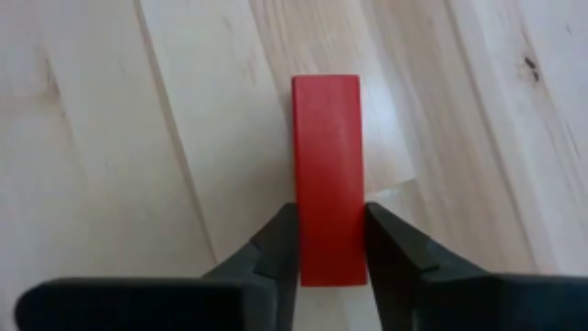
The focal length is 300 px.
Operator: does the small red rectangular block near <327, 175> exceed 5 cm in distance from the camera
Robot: Yes
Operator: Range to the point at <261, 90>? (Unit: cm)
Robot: 12.2 cm
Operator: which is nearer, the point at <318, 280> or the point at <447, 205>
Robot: The point at <318, 280>
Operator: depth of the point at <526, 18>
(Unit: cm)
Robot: 11.9 cm
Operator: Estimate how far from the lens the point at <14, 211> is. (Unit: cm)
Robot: 12.3 cm
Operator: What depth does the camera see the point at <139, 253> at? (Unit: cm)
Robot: 12.1 cm
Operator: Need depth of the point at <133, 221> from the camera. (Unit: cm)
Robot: 12.2 cm
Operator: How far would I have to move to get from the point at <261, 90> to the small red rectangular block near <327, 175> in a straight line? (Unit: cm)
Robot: 4.8 cm
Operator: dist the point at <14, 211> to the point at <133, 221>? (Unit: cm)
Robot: 5.1 cm
